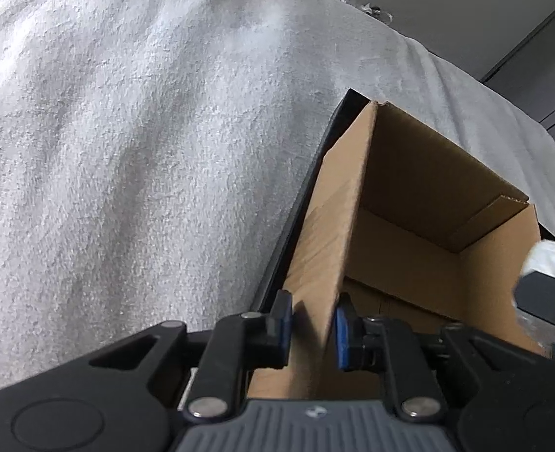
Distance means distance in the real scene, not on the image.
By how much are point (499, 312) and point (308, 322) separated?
15.6cm

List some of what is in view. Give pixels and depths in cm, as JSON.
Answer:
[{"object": "cardboard box", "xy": [421, 201], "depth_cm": 24.0}, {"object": "white blanket", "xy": [98, 108], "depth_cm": 23.9}, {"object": "black tray", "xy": [304, 201], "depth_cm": 23.7}]

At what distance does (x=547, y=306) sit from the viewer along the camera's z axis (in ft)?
0.298

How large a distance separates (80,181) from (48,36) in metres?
0.168

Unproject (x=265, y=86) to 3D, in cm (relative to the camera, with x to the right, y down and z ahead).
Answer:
(-1.2, -12.5, 31.1)

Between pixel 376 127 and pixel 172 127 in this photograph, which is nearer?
pixel 376 127

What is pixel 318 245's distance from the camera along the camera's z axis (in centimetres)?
17.3

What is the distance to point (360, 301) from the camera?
0.221 meters

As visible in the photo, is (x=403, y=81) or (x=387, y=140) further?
(x=403, y=81)

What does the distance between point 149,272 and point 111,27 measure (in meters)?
0.241

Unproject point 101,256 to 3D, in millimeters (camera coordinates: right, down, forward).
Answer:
(-102, 18, 193)

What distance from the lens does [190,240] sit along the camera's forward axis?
22.1 centimetres

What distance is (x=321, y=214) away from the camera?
0.193m

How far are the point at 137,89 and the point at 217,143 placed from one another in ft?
0.270

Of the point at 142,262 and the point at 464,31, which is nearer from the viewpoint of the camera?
the point at 142,262

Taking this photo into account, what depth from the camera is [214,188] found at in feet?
0.802

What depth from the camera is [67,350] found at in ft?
0.533

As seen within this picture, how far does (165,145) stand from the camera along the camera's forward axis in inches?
9.81
